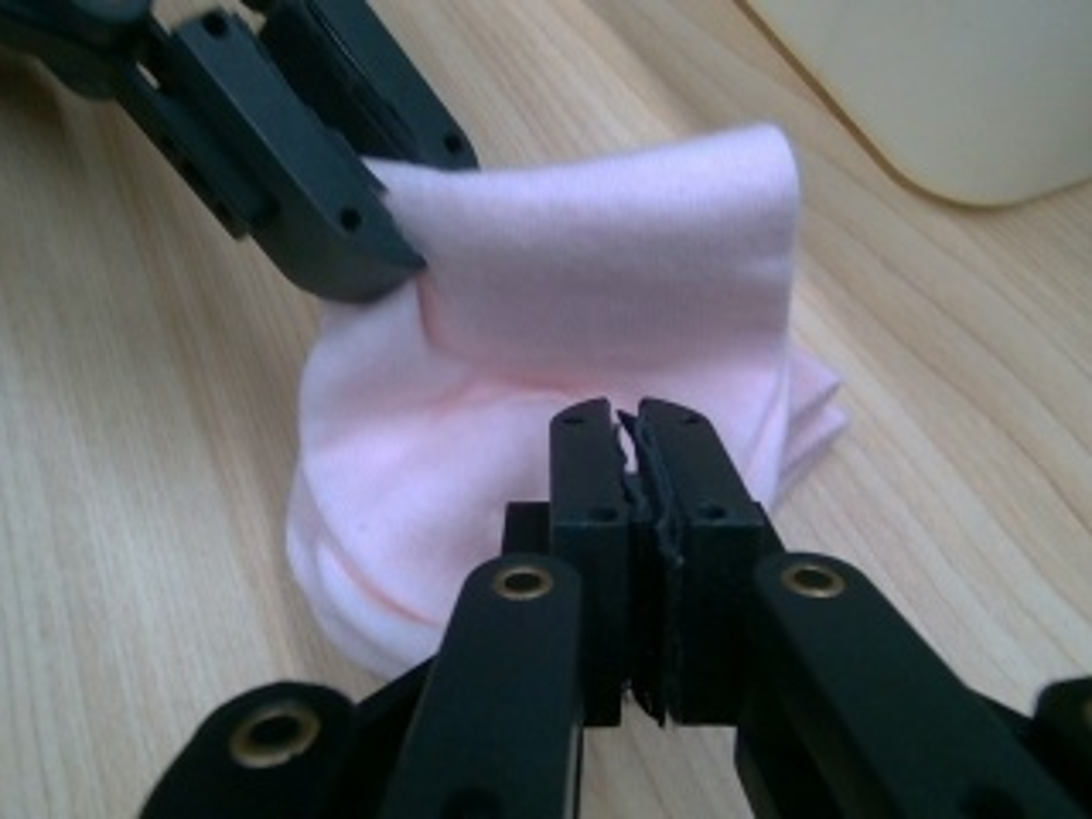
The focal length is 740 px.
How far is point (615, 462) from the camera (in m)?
0.08
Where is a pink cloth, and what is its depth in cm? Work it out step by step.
Pixel: (602, 288)
Endpoints: (301, 435), (791, 342)
Size in the image = sqrt((791 - 301)**2 + (435 - 342)**2) = 499 px
Physical size ~ 6.8 cm
Distance from the camera = focal length * physical size / size in the image = 740 * 6.8 / 499 = 10.1 cm
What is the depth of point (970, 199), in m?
0.18
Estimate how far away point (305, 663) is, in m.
0.12
